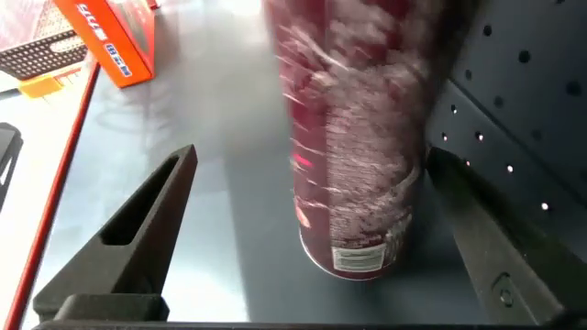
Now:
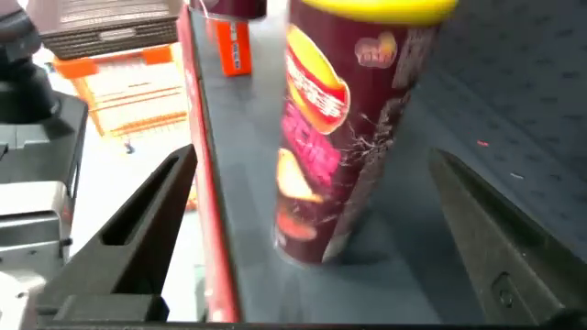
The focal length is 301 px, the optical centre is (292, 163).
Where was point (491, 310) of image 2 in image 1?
on the gripper
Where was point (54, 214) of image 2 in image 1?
out of view
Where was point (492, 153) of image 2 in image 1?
hidden
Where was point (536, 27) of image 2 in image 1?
out of view
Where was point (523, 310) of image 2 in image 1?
on the gripper
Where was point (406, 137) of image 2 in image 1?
hidden
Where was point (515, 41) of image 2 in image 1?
out of view
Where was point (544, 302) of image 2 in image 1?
on the gripper
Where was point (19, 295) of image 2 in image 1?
out of view
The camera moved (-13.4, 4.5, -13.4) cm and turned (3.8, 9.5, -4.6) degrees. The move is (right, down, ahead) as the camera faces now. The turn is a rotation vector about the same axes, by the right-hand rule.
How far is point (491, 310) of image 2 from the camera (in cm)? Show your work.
In image 1: it moves with the camera, so can't triangulate
Depth by eye ≈ 8.4 cm
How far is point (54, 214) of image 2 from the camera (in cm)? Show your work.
In image 1: out of view, so can't triangulate
Depth by eye ≈ 37.6 cm
